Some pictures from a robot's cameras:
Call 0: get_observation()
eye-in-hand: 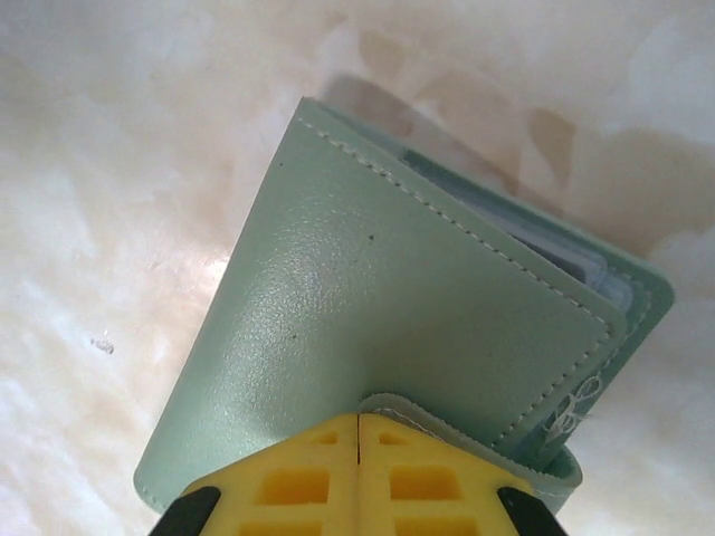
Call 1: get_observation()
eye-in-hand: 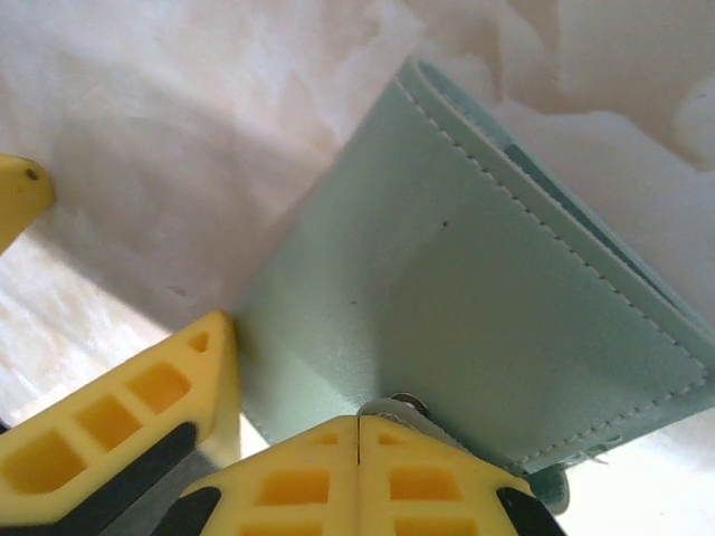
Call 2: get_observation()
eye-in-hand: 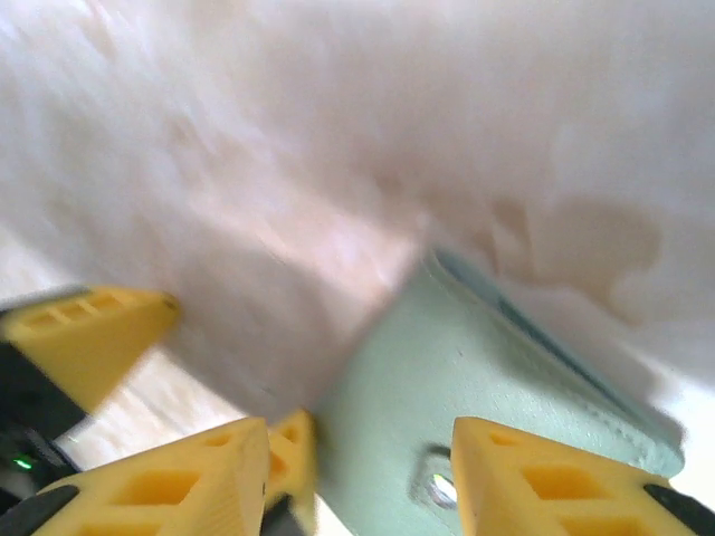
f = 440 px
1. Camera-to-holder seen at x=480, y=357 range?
12.0cm.
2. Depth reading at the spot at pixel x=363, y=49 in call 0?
8.6cm.
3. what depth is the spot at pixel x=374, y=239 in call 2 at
13.9cm.
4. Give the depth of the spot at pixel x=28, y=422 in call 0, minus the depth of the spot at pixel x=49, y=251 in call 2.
-12.7cm.
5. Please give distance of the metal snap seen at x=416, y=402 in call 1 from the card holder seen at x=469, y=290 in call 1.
2.7cm.
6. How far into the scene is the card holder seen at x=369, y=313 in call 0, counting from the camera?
8.7cm.
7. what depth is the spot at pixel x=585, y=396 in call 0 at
8.7cm.
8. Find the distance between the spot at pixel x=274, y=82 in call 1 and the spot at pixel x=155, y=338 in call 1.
10.3cm.
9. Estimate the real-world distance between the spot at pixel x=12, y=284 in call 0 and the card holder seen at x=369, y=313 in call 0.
10.3cm.
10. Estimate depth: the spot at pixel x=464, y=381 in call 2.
12.4cm.
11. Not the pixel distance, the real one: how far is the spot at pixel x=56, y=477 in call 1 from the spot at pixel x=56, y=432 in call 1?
0.9cm.
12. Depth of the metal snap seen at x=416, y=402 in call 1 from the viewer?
9.1cm.
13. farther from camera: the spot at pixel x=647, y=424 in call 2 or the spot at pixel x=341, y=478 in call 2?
The spot at pixel x=341, y=478 in call 2.
